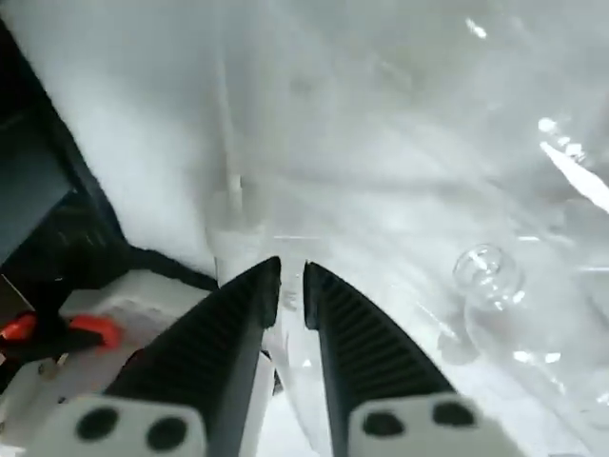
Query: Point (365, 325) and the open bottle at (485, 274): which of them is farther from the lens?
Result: The open bottle at (485, 274)
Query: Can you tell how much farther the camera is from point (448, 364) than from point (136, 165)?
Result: 4.1 cm
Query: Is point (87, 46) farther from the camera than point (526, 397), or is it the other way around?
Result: Point (526, 397)
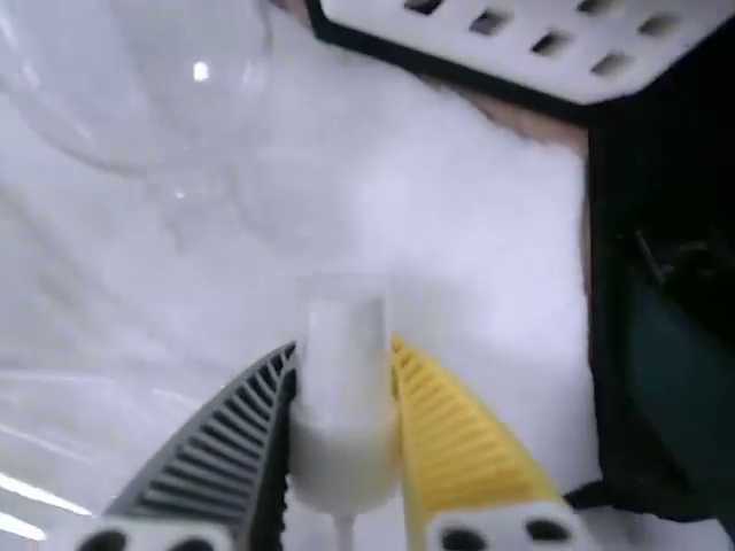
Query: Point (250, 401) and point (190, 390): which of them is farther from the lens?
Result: Point (190, 390)
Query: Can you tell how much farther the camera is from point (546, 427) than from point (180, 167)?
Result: 2.9 cm
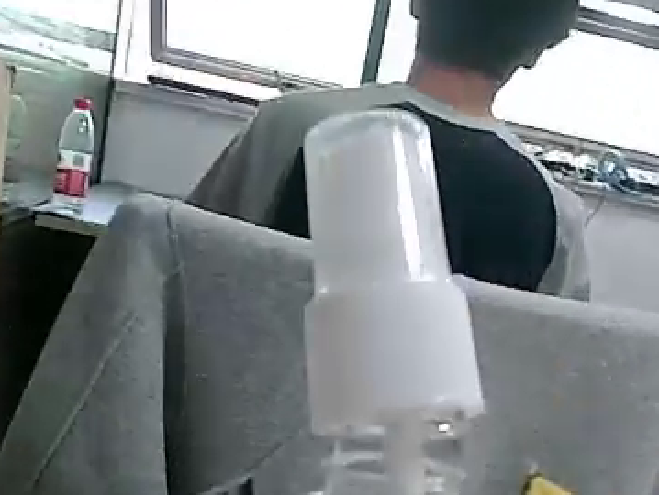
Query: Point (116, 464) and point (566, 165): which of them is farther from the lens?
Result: Point (566, 165)
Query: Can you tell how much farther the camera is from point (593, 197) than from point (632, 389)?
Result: 165.6 cm
